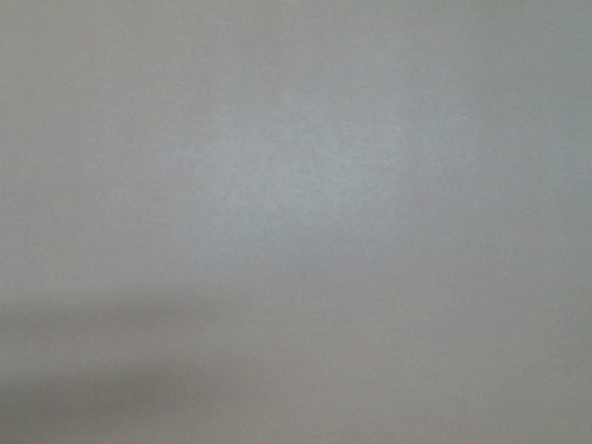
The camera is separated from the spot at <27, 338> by 58.2cm.
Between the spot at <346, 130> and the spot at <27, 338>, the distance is 40.7cm.
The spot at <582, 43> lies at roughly 66.4cm from the camera.
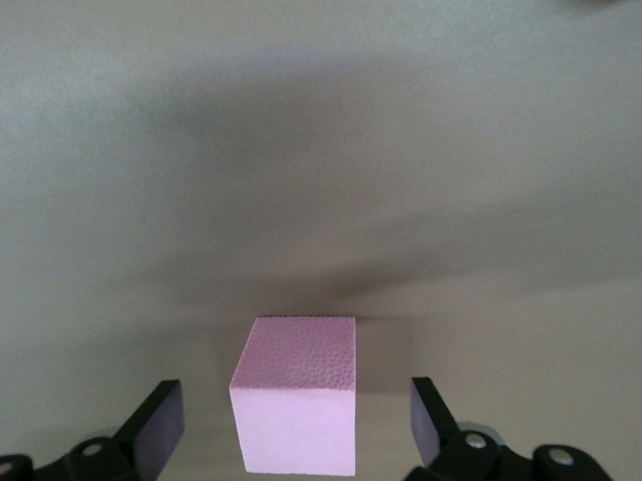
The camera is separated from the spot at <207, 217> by 20.9cm.
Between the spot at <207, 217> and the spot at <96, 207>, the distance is 6.2cm.
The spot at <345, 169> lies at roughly 19.2cm from the camera.
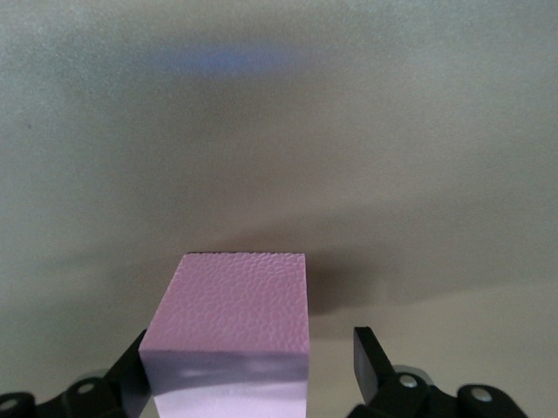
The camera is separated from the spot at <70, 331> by 19.7cm.
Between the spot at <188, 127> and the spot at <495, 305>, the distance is 17.7cm.
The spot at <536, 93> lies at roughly 12.4cm from the camera.
